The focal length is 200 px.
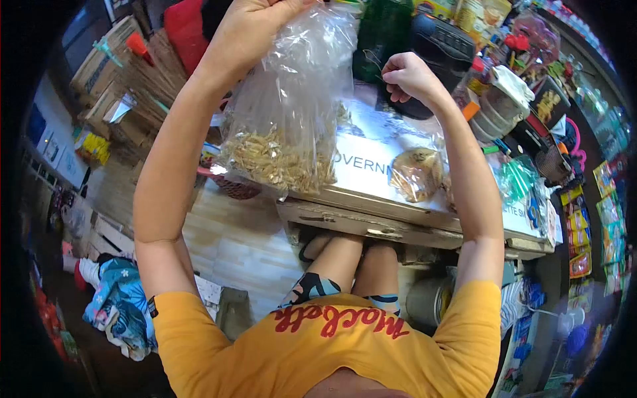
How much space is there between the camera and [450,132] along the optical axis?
23.1 cm

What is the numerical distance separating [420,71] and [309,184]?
0.712 ft

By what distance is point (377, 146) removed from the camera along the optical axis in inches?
13.87

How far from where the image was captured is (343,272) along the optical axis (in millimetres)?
538

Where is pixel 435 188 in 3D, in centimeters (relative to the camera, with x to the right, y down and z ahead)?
(18.8, -1.7, 33.0)

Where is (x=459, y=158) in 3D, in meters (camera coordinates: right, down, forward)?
(0.178, -0.053, 0.235)

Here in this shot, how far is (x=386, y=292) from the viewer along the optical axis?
524mm

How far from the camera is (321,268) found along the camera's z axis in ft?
1.740

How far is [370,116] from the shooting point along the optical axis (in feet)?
1.256

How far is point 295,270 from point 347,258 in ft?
1.778

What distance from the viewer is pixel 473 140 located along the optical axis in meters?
0.213

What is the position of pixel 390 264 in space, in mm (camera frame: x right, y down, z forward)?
(175, 193, 548)

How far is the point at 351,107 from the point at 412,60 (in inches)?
7.11

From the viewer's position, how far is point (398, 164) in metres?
0.336

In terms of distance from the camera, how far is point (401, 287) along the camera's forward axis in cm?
102.1
